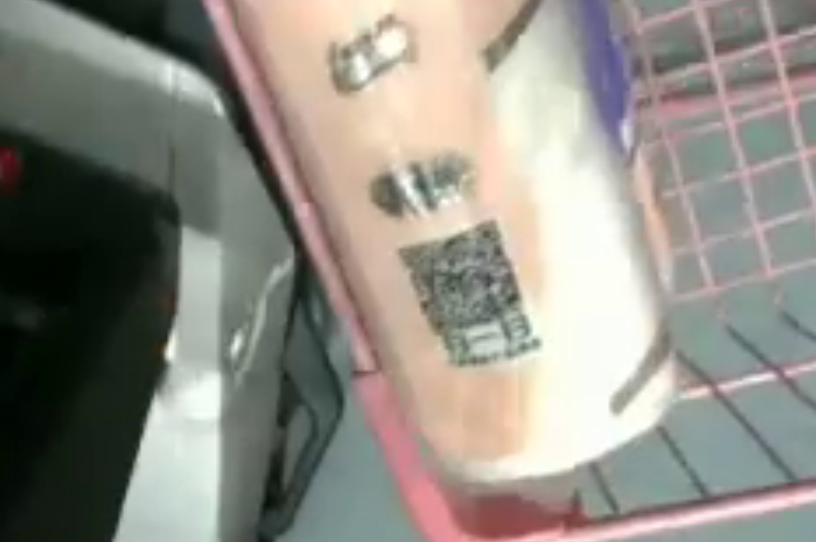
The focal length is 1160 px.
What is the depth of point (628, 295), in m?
0.321
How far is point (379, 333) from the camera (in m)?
0.328
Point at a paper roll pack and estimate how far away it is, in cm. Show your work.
Position in the image: (446, 117)
Endpoints: (295, 150), (592, 56)
Size in the image = √((592 − 295)² + (150 − 56)²) = 312 px
Physical size ≈ 8.3 cm
Distance from the camera = focal length × physical size ÷ size in the image = 1160 × 8.3 ÷ 312 = 30.9 cm
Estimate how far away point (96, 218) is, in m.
0.835
